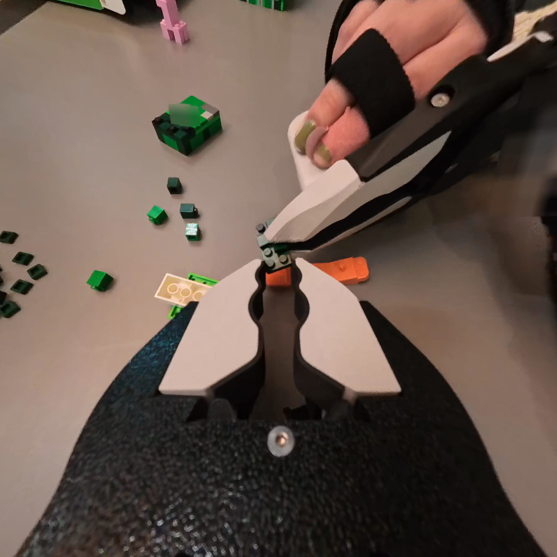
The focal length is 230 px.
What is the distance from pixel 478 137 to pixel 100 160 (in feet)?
0.847

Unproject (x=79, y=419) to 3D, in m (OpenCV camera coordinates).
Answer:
(-0.106, 0.075, 0.124)

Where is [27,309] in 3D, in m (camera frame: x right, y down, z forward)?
(-0.155, 0.020, 0.145)

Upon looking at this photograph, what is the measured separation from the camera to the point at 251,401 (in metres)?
0.133

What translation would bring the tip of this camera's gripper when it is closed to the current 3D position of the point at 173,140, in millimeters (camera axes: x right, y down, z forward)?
(-89, -108, 54)

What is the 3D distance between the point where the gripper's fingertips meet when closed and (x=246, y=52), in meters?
0.290

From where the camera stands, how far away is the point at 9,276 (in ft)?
0.500

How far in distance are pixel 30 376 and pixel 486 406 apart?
10.40 inches

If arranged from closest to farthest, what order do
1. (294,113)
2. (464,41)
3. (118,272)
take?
(464,41) < (118,272) < (294,113)

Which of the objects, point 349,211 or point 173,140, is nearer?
point 349,211

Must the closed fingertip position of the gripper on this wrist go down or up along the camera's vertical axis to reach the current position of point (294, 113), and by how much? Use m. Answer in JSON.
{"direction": "up", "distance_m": 0.157}

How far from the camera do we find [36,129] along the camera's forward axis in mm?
205

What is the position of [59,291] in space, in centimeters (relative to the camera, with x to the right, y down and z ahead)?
(-14.1, 0.8, 15.1)

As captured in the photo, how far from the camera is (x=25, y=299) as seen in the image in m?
0.147

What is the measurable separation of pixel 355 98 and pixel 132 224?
16.4 centimetres

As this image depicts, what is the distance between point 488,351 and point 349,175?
15.1cm

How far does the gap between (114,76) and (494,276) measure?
1.299 feet

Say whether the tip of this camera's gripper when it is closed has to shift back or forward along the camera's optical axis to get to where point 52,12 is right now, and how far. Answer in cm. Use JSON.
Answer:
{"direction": "forward", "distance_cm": 13.7}

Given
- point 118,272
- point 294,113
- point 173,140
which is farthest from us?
point 294,113

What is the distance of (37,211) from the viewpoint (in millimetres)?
172

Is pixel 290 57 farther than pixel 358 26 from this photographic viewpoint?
Yes

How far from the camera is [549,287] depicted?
17.5 cm

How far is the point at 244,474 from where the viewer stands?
4.5 cm

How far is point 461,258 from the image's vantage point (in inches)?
7.11

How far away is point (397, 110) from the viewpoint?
3.83 inches

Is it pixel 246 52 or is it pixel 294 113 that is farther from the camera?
pixel 246 52

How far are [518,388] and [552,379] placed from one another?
0.025 meters
